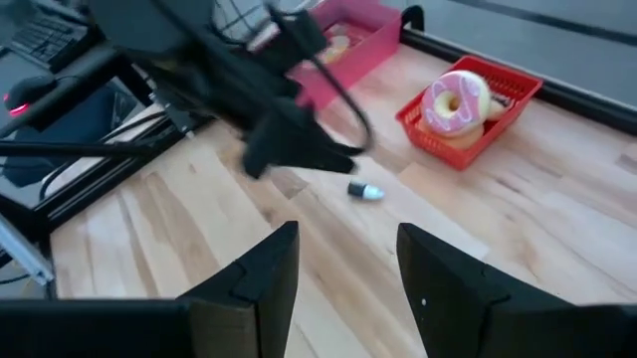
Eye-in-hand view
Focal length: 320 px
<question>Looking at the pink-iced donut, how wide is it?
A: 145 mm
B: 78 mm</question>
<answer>B</answer>
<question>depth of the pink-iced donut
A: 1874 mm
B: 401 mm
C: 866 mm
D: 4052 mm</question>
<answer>B</answer>
